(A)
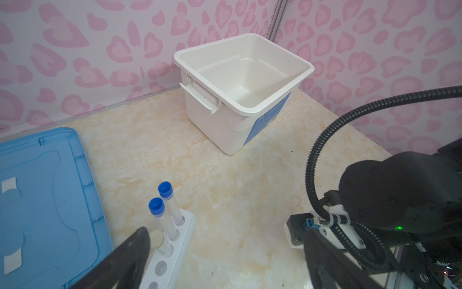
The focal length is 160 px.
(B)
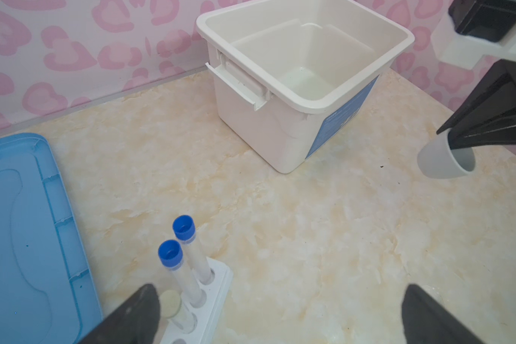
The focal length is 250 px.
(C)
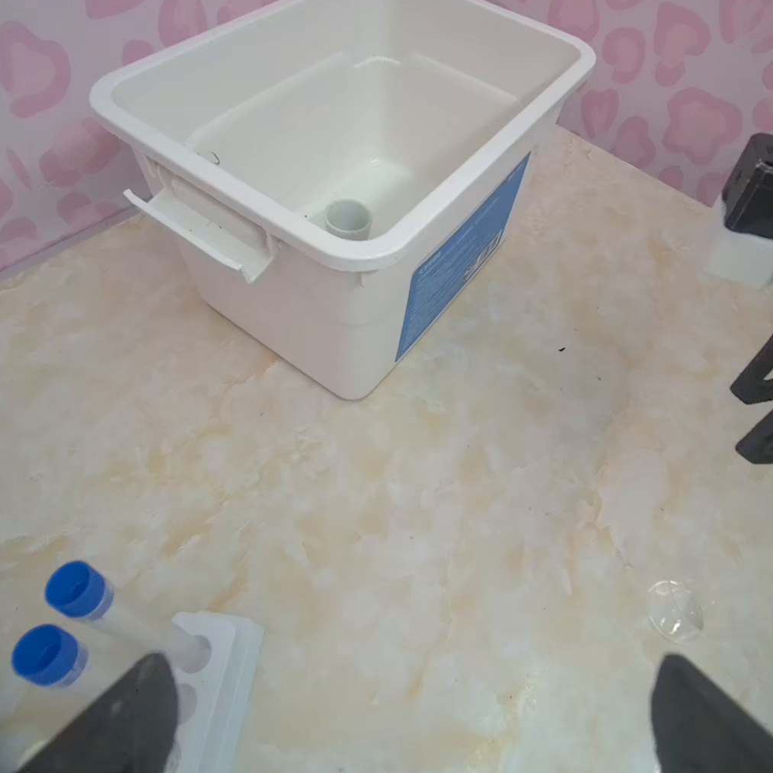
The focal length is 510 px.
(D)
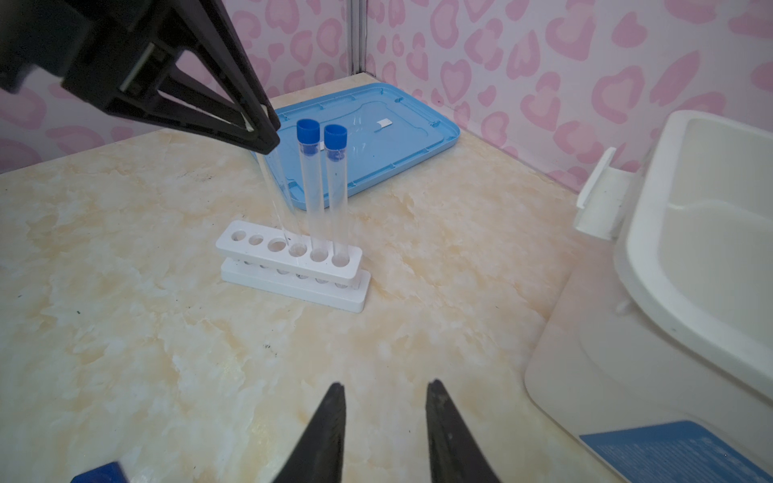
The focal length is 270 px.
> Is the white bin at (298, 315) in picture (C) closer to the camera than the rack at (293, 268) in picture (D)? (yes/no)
no
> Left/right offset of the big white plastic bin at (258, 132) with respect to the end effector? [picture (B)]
left: 2.6 cm
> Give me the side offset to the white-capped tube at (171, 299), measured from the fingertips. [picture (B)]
left: 6.9 cm
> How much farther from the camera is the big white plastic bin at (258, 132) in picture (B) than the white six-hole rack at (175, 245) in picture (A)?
15.2 cm
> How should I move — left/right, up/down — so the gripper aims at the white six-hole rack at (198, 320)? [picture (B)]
left: 7.8 cm; down: 17.0 cm
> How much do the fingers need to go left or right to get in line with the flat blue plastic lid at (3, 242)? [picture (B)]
left: 32.9 cm
